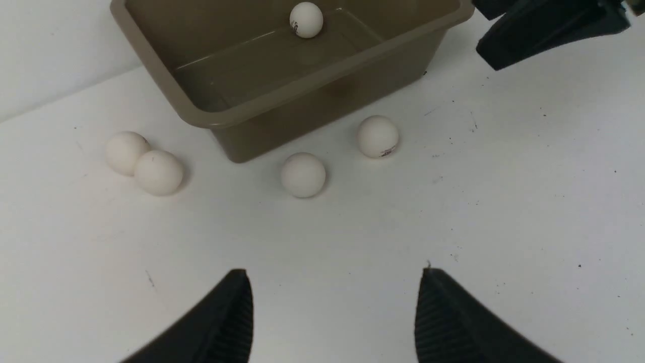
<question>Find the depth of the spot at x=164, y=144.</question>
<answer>452 mm</answer>
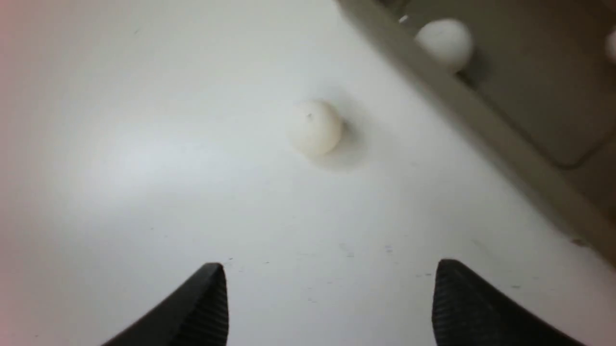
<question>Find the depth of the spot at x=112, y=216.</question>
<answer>312 mm</answer>
